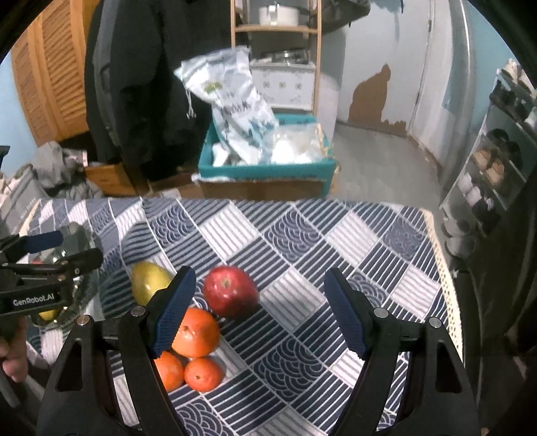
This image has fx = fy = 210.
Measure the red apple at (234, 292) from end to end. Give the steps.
Actual size ~ 7.1 cm
Endpoints: (203, 286), (259, 298)
Apparent size = sqrt((259 - 203)**2 + (298 - 286)**2) = 57 px
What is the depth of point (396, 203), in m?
0.895
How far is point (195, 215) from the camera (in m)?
0.352
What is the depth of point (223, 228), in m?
0.340
